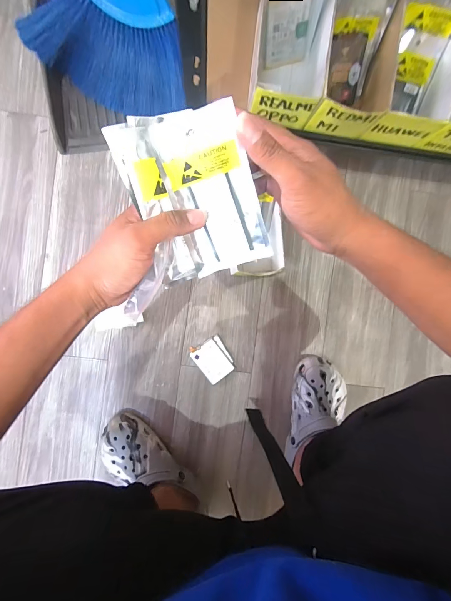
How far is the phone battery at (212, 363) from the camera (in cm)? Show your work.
Endpoints: (202, 344), (224, 377)
True span ~ 8.5 cm
Span in the image = sqrt((224 - 202)**2 + (377 - 344)**2) = 40 px
Focal length ~ 290 px
Depth = focal length * true span / span in the image = 290 * 8.5 / 40 = 61.6 cm
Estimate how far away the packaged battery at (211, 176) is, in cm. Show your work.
Endpoints: (183, 113), (225, 269)
True span ~ 14.8 cm
Span in the image = sqrt((225 - 183)**2 + (269 - 113)**2) = 162 px
Depth = focal length * true span / span in the image = 290 * 14.8 / 162 = 26.5 cm
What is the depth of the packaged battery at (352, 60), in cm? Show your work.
Endpoints: (358, 16), (333, 100)
True span ~ 13.2 cm
Span in the image = sqrt((358 - 333)**2 + (100 - 16)**2) = 88 px
Depth = focal length * true span / span in the image = 290 * 13.2 / 88 = 43.5 cm
